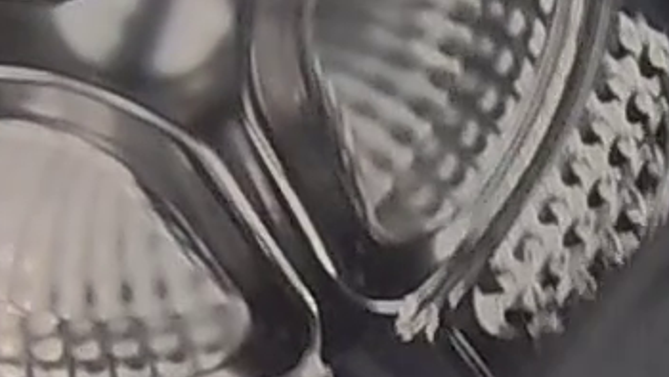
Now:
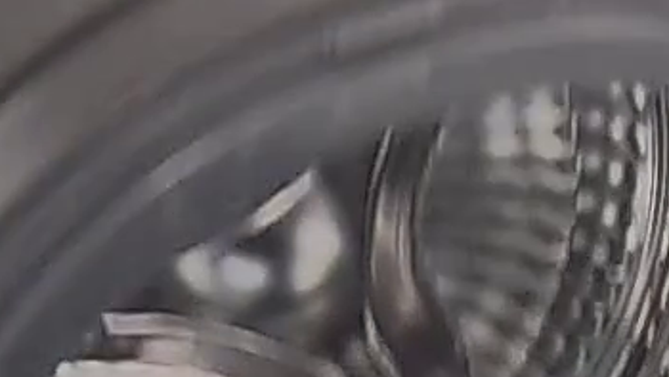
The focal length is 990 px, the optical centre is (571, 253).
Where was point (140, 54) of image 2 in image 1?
out of view
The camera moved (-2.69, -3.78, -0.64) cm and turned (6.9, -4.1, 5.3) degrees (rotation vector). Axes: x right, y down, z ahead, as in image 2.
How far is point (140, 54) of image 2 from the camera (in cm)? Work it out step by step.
Match in image 1: out of view, so can't triangulate
Estimated depth ~ 15.1 cm
